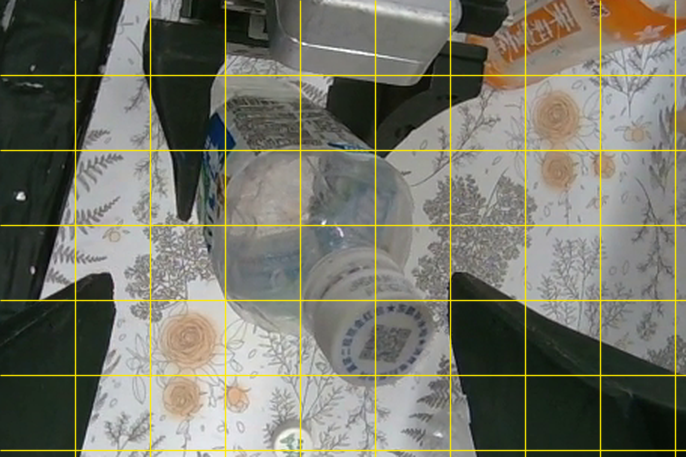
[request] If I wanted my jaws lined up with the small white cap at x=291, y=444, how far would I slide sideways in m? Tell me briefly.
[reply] 0.006 metres to the right, approximately.
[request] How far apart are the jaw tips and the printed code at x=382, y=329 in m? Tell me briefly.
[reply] About 0.028 metres from the printed code at x=382, y=329.
